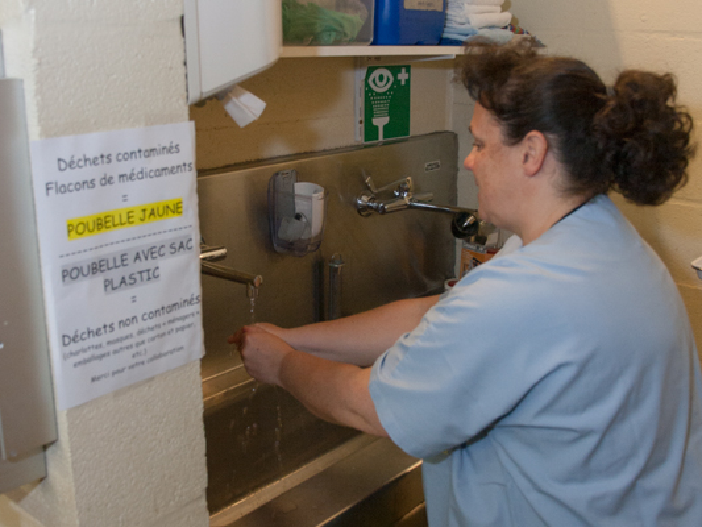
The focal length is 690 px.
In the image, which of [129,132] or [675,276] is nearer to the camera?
[129,132]

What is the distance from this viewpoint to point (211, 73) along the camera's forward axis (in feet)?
2.69

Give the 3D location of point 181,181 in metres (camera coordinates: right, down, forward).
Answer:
(-0.19, -0.09, 0.79)

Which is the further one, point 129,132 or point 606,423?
point 606,423

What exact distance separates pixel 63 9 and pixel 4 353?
0.34 m

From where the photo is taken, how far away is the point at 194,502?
2.98ft

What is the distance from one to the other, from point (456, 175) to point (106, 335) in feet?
4.75

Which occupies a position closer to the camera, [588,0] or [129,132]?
[129,132]

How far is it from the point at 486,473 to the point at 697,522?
306mm

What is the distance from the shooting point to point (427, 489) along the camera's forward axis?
1141 mm

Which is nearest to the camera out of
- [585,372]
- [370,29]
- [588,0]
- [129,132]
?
[129,132]

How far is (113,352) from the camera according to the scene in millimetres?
757

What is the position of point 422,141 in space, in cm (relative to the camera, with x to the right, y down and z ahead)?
(19, -33, 187)

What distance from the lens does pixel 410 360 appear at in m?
0.93

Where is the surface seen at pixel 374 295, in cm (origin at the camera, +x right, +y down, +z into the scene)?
(6, 8, 182)

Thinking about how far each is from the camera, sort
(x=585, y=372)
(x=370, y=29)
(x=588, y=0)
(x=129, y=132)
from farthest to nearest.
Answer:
(x=588, y=0), (x=370, y=29), (x=585, y=372), (x=129, y=132)

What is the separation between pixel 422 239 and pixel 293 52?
0.86 metres

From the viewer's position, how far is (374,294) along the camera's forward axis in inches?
71.6

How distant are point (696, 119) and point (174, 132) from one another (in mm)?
1329

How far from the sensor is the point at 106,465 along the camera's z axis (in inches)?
30.9

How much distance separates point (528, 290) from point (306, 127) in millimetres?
872

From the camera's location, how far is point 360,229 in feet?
5.63

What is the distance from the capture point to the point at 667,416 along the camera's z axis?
943mm
